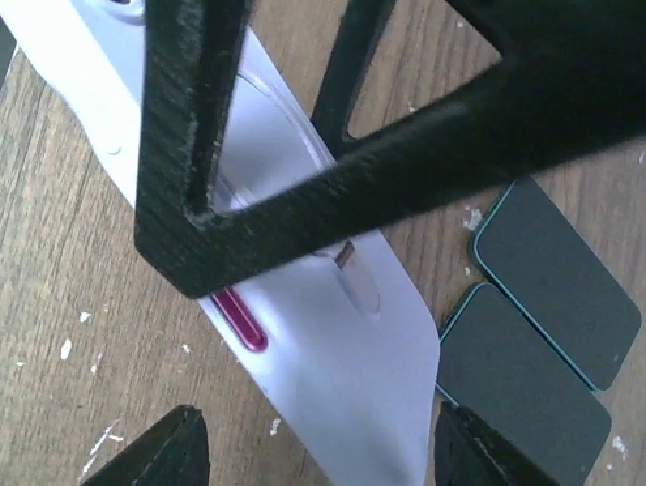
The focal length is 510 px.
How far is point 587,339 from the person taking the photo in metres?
0.333

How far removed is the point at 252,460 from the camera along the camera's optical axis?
9.73 inches

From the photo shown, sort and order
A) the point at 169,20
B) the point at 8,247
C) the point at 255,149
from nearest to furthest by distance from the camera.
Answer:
1. the point at 169,20
2. the point at 255,149
3. the point at 8,247

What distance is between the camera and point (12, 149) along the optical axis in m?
0.213

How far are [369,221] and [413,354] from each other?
2.59 inches

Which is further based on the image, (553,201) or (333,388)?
(553,201)

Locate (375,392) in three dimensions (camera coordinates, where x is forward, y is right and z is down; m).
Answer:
(0.099, 0.010, 0.029)

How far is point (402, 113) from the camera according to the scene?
0.295 meters

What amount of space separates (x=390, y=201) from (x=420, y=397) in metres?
0.068

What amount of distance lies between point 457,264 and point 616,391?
16.5 cm

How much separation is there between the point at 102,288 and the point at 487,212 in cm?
22.3

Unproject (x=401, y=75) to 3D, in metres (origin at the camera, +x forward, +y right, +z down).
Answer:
(0.297, 0.045, -0.097)

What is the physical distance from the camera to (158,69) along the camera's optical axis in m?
0.065

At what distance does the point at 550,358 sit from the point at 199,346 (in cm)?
21.8

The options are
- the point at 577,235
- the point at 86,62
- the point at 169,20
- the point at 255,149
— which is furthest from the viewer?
the point at 577,235

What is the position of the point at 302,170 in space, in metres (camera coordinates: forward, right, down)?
(0.117, -0.005, -0.016)

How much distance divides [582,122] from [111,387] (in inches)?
8.87

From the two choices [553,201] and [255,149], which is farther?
[553,201]

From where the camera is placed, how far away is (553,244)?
0.328m

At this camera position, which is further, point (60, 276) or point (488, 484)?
point (60, 276)

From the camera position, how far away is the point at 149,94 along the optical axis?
0.221 feet

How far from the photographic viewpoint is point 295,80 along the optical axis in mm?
269

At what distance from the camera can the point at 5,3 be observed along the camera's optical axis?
8.2cm
